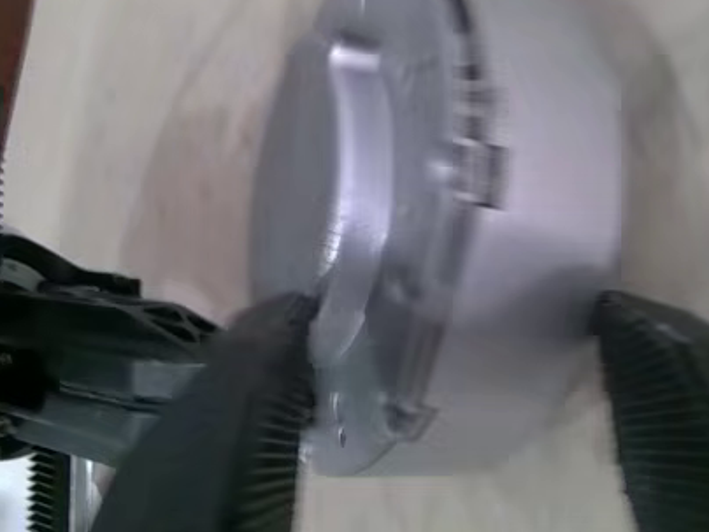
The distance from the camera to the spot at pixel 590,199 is 9.5 cm.
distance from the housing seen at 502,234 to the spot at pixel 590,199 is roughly 1.6 cm
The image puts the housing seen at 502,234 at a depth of 8.8 cm.
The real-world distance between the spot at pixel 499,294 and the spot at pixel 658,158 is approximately 3.9 cm.
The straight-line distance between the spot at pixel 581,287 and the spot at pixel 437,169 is 2.7 cm.
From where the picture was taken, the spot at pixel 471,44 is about 9.6 cm away.
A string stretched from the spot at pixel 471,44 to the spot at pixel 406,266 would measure 3.3 cm.
